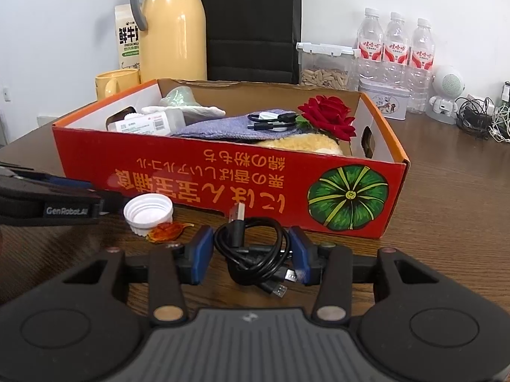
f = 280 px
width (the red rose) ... 5 cm
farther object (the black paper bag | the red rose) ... the black paper bag
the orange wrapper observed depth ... 20 cm
